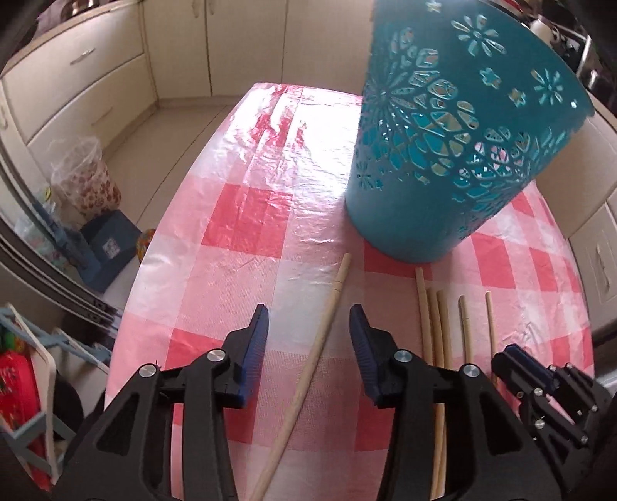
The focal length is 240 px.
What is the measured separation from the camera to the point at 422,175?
9.8 cm

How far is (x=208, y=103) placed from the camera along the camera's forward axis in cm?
101.2

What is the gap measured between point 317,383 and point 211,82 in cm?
129.5

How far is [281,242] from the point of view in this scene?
0.515 feet

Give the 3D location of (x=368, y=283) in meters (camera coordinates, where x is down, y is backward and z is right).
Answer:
(0.021, -0.150, 0.040)

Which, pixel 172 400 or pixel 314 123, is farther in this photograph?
pixel 314 123

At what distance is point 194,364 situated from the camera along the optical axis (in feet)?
0.23

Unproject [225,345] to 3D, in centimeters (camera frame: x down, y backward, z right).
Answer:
(3.9, -8.7, -3.3)

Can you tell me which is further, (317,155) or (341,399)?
(317,155)

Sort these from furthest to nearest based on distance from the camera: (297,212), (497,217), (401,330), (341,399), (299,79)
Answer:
(299,79) → (497,217) → (297,212) → (401,330) → (341,399)

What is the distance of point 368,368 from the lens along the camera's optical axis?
8.3 centimetres

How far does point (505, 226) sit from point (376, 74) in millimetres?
231

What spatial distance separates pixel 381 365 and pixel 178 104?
147.1 cm

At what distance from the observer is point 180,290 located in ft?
0.42

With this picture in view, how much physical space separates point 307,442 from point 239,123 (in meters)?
0.27

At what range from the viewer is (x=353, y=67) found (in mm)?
777

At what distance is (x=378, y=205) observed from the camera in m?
0.14
